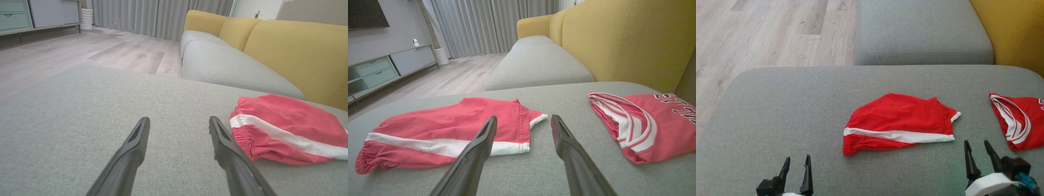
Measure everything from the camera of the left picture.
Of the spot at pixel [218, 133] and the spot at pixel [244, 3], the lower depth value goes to the spot at pixel [218, 133].
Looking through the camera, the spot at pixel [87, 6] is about 304.5 cm away.
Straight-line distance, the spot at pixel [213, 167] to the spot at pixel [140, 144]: 15.6 cm.
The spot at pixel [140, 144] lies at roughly 8.1 cm from the camera.
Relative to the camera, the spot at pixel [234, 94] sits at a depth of 42.4 cm.
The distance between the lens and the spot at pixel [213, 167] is 19.9 cm.
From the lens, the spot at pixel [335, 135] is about 25.0 cm away.
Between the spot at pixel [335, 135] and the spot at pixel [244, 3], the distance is 310.1 cm.
